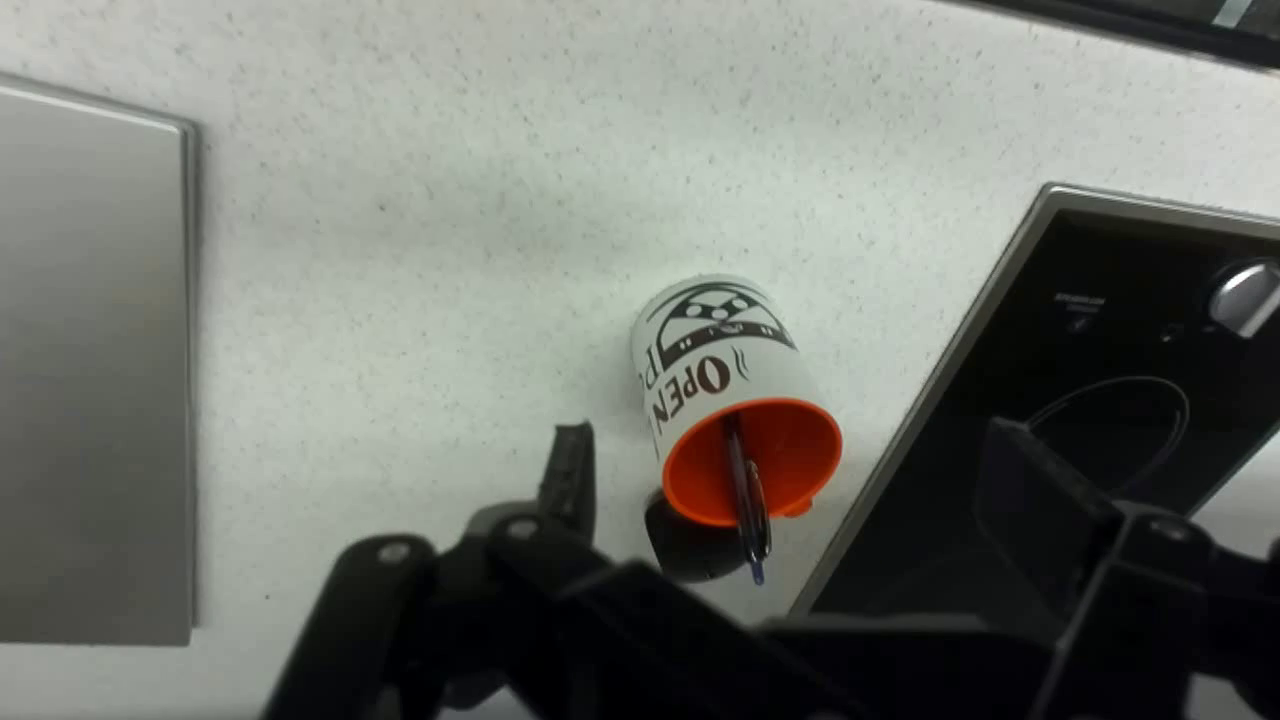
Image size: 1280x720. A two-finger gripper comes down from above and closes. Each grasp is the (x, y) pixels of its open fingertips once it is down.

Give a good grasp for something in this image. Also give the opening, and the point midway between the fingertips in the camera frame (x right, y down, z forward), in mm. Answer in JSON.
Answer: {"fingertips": [[646, 447], [825, 385]], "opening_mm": 90, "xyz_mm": [44, 26, 350]}

